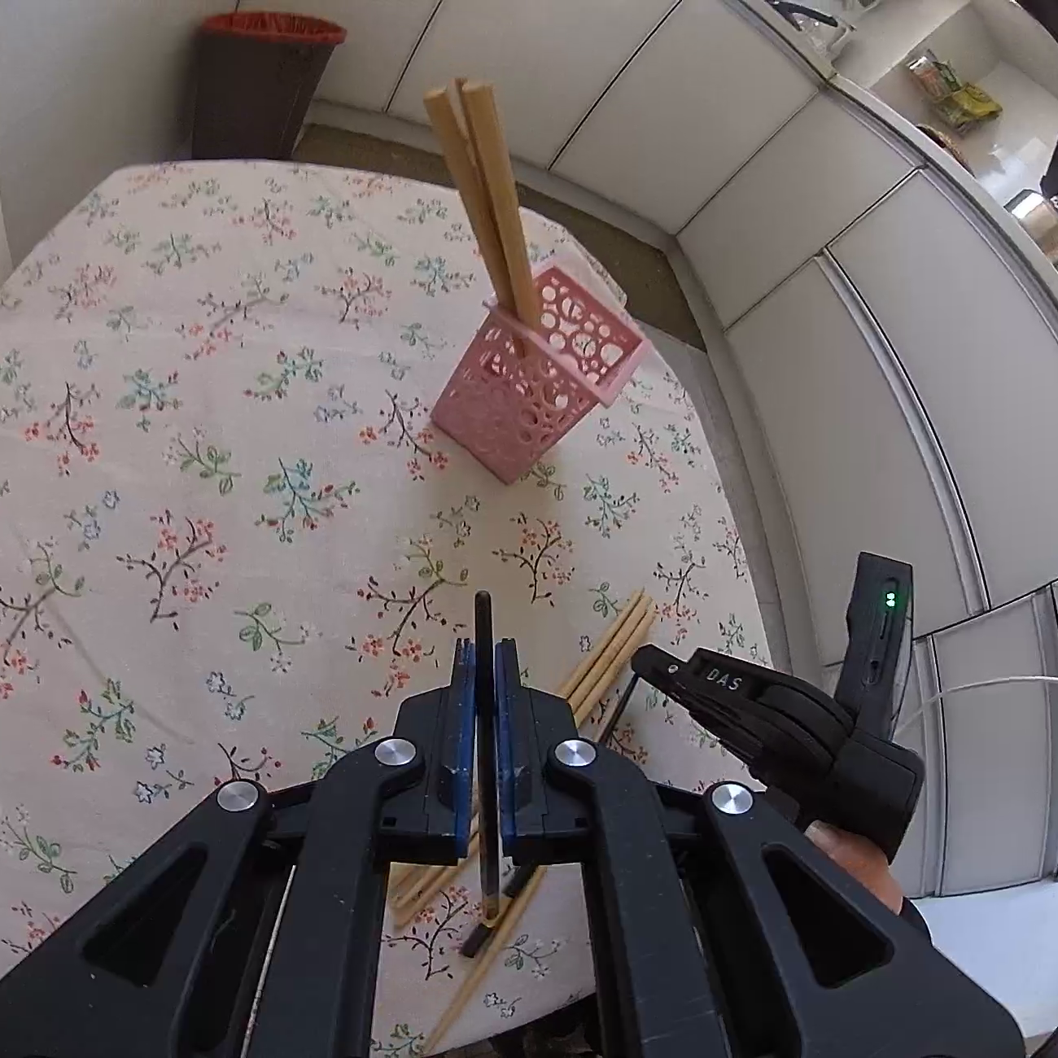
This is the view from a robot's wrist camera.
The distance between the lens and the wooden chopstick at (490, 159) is 6 inches.
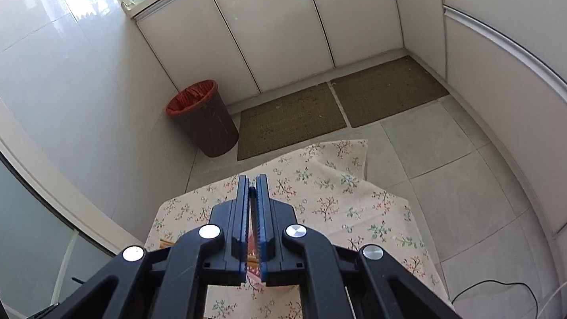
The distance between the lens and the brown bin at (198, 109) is 39 inches.
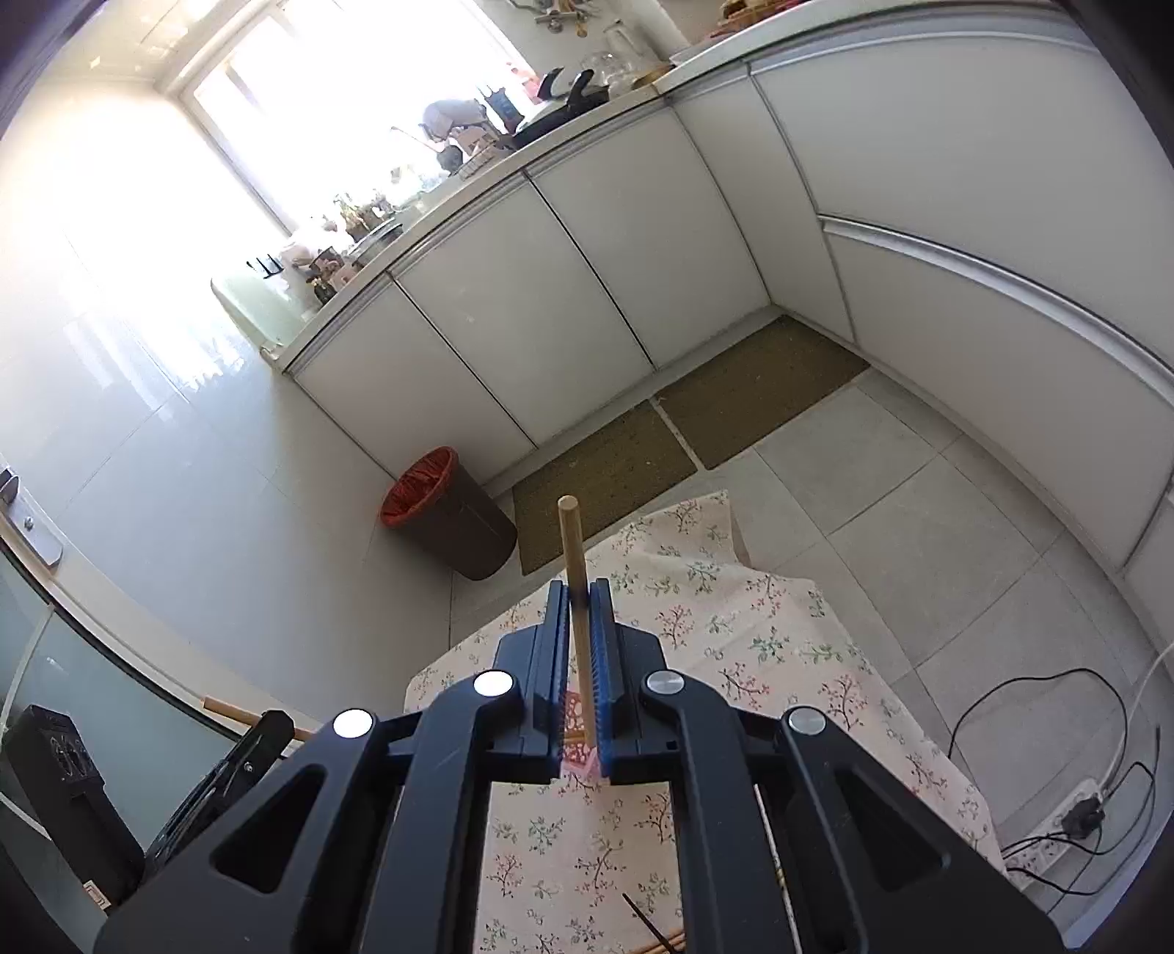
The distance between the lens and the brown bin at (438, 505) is 40 inches.
